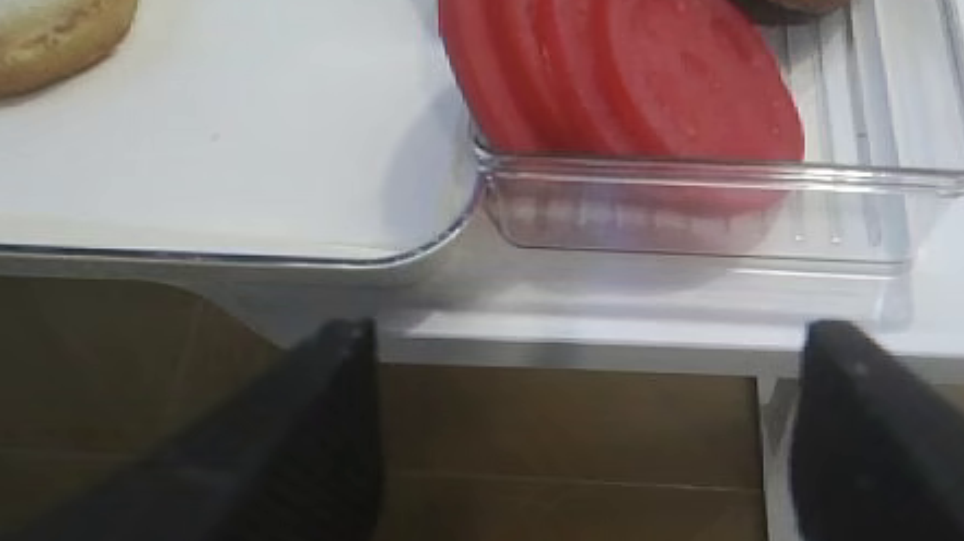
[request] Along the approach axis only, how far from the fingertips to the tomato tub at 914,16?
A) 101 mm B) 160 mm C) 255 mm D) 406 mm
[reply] C)
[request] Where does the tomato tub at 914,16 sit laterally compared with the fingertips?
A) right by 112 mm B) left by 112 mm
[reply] A)
